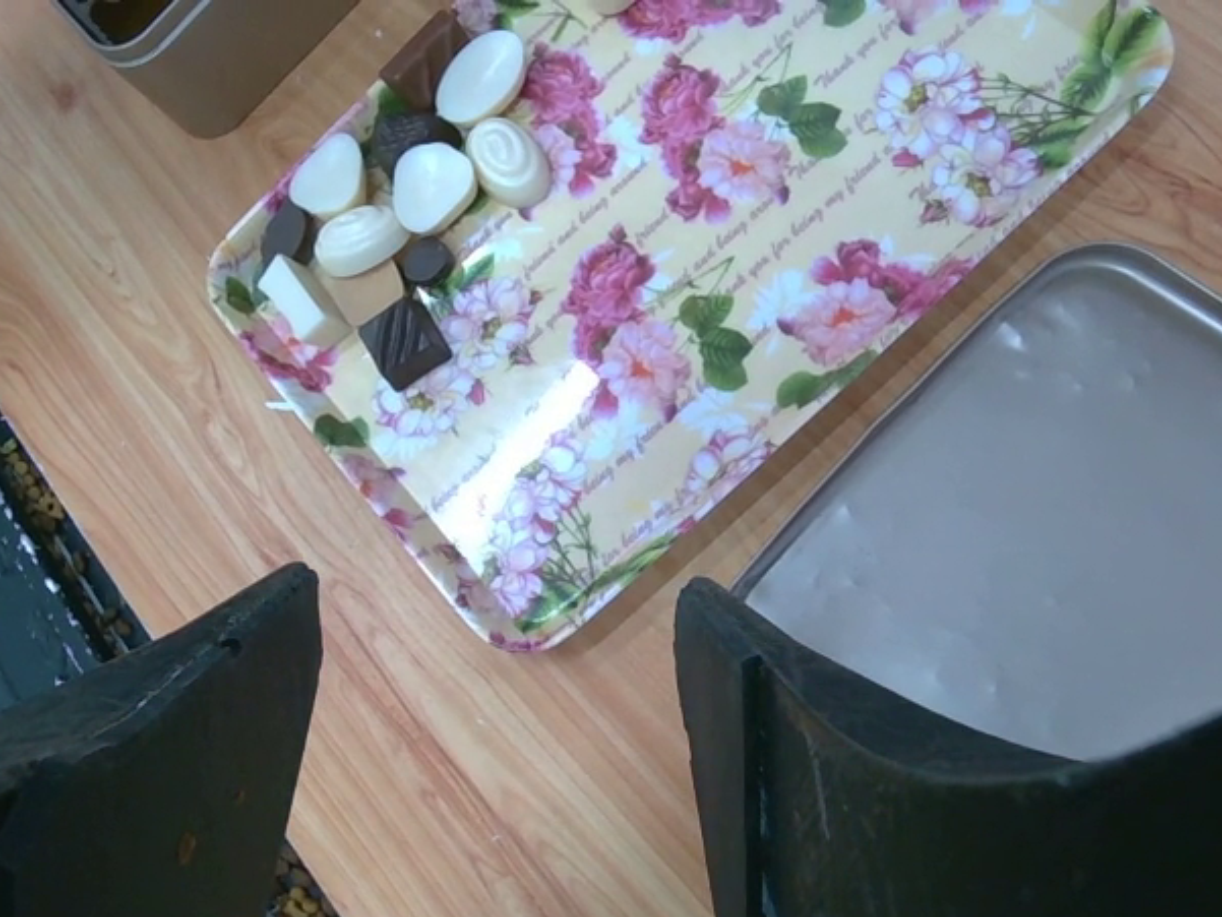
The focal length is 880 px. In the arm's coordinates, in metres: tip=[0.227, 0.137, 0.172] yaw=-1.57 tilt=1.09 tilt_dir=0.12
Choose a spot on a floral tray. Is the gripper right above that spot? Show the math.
Floral tray: at (806, 147)
Where the gripper would land: (622, 623)
Gap right in the picture ≈ 0.072 m
Gap up in the picture ≈ 0.164 m
Picture right, in the arm's axes = (cos(yaw), sin(yaw)) = (cos(-1.57), sin(-1.57)) = (0.001, -1.000)
Picture up, in the arm's axes = (-sin(yaw), cos(yaw)) = (1.000, 0.001)
Move = gap right · picture right + gap up · picture up = 0.072 · (0.001, -1.000) + 0.164 · (1.000, 0.001) = (0.164, -0.072) m
Goal = tip + move = (0.227, 0.137) + (0.164, -0.072) = (0.391, 0.065) m
Distance to move = √(0.164² + (-0.072)²) = 0.179 m
Lined up (within 0.02 m)? 0.179 ≥ 0.02, so no
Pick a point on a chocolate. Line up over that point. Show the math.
Chocolate: at (403, 336)
Where the gripper would land: (622, 623)
Gap right in the picture ≈ -0.075 m
Gap up in the picture ≈ 0.104 m
Picture right, in the arm's axes = (cos(yaw), sin(yaw)) = (cos(-1.57), sin(-1.57)) = (0.001, -1.000)
Picture up, in the arm's axes = (-sin(yaw), cos(yaw)) = (1.000, 0.001)
Move = gap right · picture right + gap up · picture up = -0.075 · (0.001, -1.000) + 0.104 · (1.000, 0.001) = (0.104, 0.075) m
Goal = tip + move = (0.227, 0.137) + (0.104, 0.075) = (0.331, 0.212) m
Distance to move = √(0.104² + 0.075²) = 0.128 m
Lined up to begin with (within 0.02 m)? 0.128 ≥ 0.02, so no
